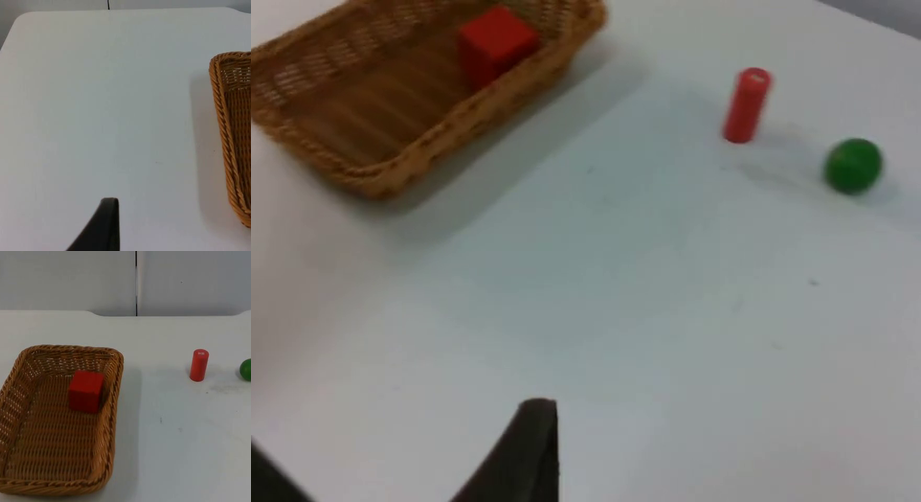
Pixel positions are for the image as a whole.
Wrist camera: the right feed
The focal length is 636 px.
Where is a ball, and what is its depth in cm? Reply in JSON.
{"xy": [853, 166], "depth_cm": 49.6}
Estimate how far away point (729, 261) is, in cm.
47.9
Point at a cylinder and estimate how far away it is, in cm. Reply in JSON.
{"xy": [745, 105], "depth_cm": 52.2}
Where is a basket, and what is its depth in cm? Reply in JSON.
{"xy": [388, 177], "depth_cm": 45.4}
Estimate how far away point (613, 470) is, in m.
0.383
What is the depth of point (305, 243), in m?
0.484
